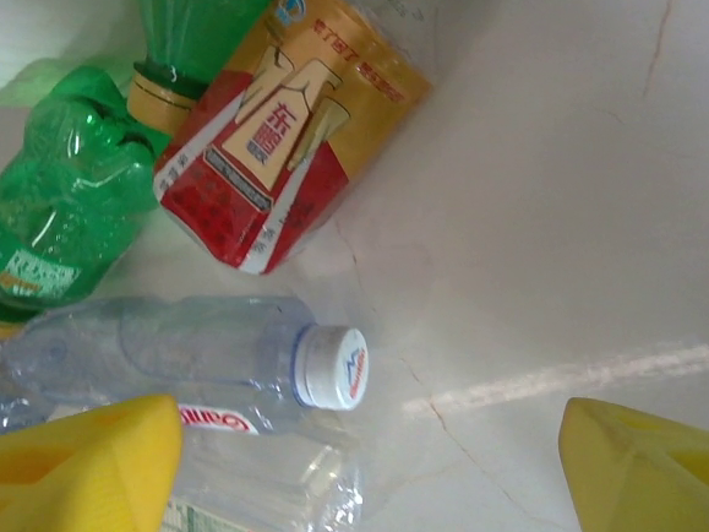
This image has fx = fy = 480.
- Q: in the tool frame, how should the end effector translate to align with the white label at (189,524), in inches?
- 2.9 inches to the left and 4.5 inches down, roughly.
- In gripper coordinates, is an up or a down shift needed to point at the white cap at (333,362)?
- In the gripper frame, the vertical direction toward the white cap at (333,362) is down.
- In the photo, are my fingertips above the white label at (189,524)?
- Yes.
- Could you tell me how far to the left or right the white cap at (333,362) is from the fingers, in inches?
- Estimate: 0.5 inches to the left.
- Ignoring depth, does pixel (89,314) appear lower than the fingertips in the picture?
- No.
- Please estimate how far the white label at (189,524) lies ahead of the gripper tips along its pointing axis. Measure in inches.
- 2.1 inches ahead.
